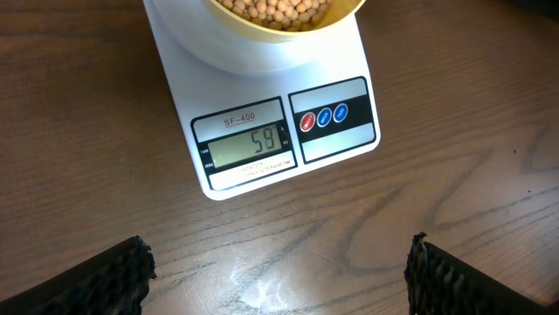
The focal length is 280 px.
Q: What's the depth of the surface at 421,87 in this frame?
A: The surface at 421,87 sits 269 mm from the camera.
Q: What's the depth of the surface at 197,260 in this frame?
A: The surface at 197,260 sits 218 mm from the camera.
Q: What's the depth of the surface at 151,148 in this frame?
A: The surface at 151,148 sits 208 mm from the camera.
Q: What's the depth of the surface at 508,60 in this frame?
A: The surface at 508,60 sits 297 mm from the camera.
Q: What's the depth of the surface at 227,61 in this frame?
A: The surface at 227,61 sits 185 mm from the camera.
Q: What's the depth of the surface at 318,254 in this frame?
A: The surface at 318,254 sits 243 mm from the camera.
Q: What is the depth value of the surface at 16,199?
A: The distance from the camera to the surface at 16,199 comes out to 187 mm.
Q: What is the direct line distance between the surface at 508,60 and the surface at 318,254?
A: The segment joining the surface at 508,60 and the surface at 318,254 has a length of 284 mm.
